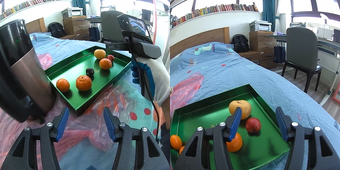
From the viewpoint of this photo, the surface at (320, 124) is 13.0 cm away.
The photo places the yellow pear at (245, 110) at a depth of 16.7 cm.
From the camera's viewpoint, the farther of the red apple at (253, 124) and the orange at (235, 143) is the red apple.
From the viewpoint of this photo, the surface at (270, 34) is 139.9 cm away.
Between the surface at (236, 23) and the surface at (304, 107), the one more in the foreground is the surface at (304, 107).
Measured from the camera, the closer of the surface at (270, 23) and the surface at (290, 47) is the surface at (290, 47).
